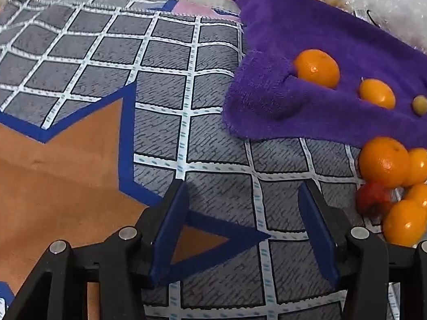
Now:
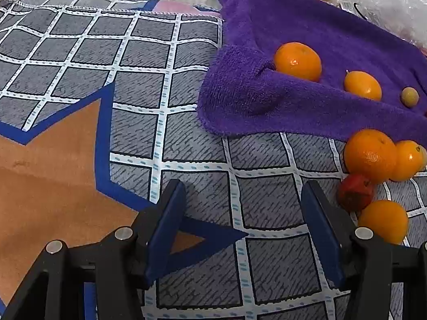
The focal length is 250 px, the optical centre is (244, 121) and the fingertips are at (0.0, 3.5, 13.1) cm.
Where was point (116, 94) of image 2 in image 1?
[138, 94]
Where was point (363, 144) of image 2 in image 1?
[378, 150]
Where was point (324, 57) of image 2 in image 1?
[341, 65]
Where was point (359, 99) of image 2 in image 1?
[374, 107]
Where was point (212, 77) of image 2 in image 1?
[239, 82]
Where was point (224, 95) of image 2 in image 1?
[249, 100]
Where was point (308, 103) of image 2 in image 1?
[327, 110]
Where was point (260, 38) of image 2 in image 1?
[281, 44]
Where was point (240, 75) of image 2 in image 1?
[266, 81]
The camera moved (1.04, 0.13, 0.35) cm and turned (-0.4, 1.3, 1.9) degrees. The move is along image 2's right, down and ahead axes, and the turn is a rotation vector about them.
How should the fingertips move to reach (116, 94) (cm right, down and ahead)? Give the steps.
In image 1: (138, 94)
Lens distortion: too large to triangulate
Estimated depth ≈ 14.8 cm
Right of the camera ≈ -8.3 cm
Down from the camera ≈ -1.7 cm
Offset = (right, down, depth) − fingertips = (-8.3, -1.7, 14.8) − (0.0, 3.5, 13.1) = (-8.3, -5.2, 1.7) cm
Between the fingers? no
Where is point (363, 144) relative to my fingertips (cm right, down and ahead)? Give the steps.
In image 1: (378, 150)
Lens distortion: too large to triangulate
Estimated depth ≈ 15.4 cm
Right of the camera ≈ 8.0 cm
Down from the camera ≈ 1.5 cm
Offset = (right, down, depth) − fingertips = (8.0, 1.5, 15.4) − (0.0, 3.5, 13.1) = (8.0, -2.0, 2.3) cm
Between the fingers? no
